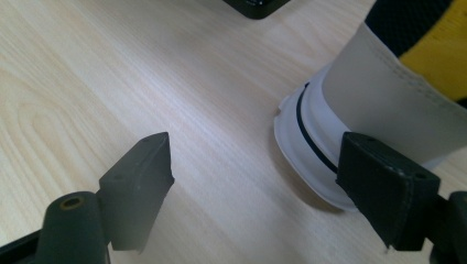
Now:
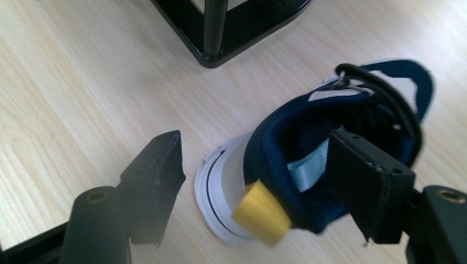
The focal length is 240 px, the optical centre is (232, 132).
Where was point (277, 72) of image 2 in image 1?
[334, 15]
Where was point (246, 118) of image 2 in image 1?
[313, 63]
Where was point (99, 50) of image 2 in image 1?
[129, 16]
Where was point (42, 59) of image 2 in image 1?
[66, 32]
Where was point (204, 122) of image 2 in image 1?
[264, 73]
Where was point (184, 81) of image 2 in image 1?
[231, 35]
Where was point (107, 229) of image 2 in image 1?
on the gripper
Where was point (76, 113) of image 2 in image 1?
[108, 80]
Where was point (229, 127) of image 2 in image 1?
[296, 74]
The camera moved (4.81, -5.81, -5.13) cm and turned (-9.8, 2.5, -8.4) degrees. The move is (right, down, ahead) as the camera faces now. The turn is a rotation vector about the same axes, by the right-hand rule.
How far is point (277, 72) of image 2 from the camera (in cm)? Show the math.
Same point in image 1: (334, 15)
Lens distortion: small
With the camera's turn undone = (334, 15) rotated by (9.8, -2.5, 8.4) degrees = (352, -20)
Shift in y = -20 − 72 = -92 px
Pixels from centre = -20 − 132 = -152 px
Depth = (focal length × move down − pixels from centre × move ahead) / shift = (240 × (-5.81) − (-152) × (-5.13)) / (-92) = (-1394.4 − 779.76) / (-92) = -2174.16 / (-92) = 23.6 cm
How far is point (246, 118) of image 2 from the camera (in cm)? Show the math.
Same point in image 1: (313, 63)
Lens distortion: small
With the camera's turn undone = (313, 63) rotated by (9.8, -2.5, 8.4) degrees = (319, 30)
Shift in y = 30 − 118 = -88 px
Pixels from centre = 30 − 132 = -102 px
Depth = (focal length × move down − pixels from centre × move ahead) / shift = (240 × (-5.81) − (-102) × (-5.13)) / (-88) = (-1394.4 − 523.26) / (-88) = -1917.66 / (-88) = 21.8 cm
